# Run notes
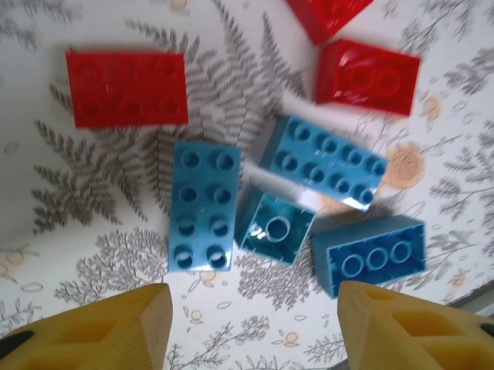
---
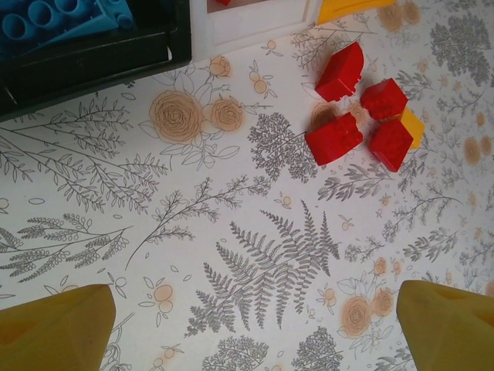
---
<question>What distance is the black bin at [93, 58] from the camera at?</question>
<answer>About 16.5 cm.</answer>
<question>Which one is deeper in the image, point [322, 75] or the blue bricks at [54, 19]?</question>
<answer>Point [322, 75].</answer>
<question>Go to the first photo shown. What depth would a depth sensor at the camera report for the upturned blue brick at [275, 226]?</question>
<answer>About 16.1 cm.</answer>
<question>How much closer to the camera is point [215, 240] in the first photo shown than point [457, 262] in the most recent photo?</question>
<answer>23.4 cm.</answer>
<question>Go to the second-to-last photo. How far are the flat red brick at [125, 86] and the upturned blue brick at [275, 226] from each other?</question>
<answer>About 9.8 cm.</answer>
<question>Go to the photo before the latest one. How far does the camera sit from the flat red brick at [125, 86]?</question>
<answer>About 12.8 cm.</answer>
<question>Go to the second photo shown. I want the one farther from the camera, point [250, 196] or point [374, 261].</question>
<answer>Point [374, 261].</answer>
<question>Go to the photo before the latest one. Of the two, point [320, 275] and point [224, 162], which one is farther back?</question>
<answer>Point [320, 275].</answer>
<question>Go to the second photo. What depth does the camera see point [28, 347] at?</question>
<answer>About 6.1 cm.</answer>
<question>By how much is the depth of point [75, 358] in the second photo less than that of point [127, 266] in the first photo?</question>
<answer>8.4 cm.</answer>
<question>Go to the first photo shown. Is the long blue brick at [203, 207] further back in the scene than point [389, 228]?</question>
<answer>No.</answer>
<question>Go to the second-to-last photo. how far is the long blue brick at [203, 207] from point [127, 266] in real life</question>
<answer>About 5.6 cm.</answer>
